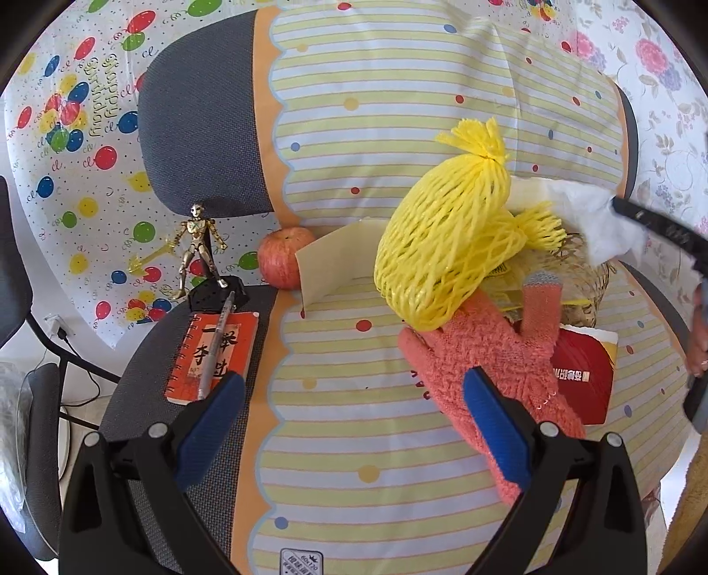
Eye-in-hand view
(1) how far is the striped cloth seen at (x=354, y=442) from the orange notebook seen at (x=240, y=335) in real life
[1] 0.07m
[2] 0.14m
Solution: [2] 0.14m
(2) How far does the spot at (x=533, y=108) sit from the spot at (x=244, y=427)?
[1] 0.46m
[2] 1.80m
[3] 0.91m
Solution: [1] 0.46m
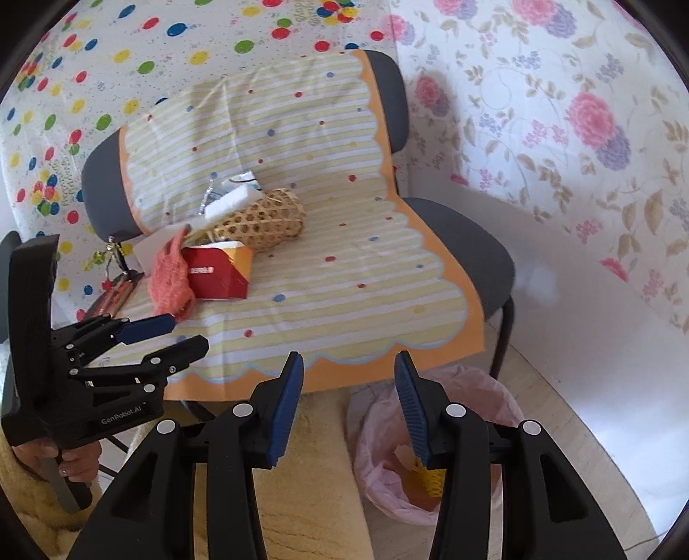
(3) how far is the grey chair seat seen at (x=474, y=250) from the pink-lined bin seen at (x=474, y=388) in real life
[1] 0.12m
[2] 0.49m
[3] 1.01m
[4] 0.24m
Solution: [4] 0.24m
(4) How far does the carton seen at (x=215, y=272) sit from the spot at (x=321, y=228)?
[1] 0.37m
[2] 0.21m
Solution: [2] 0.21m
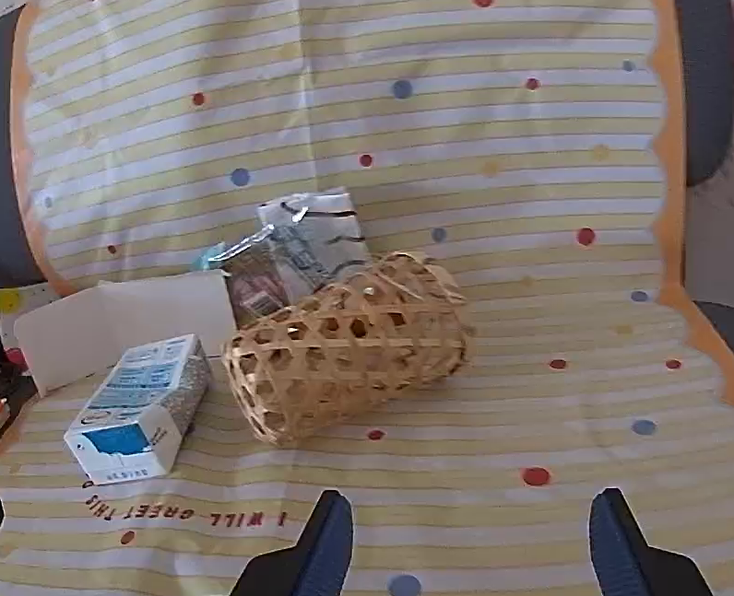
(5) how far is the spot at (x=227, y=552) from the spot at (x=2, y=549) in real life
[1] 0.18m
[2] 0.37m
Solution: [1] 0.18m
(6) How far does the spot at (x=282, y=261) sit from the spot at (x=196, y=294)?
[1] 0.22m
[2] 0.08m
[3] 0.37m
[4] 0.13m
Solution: [2] 0.08m
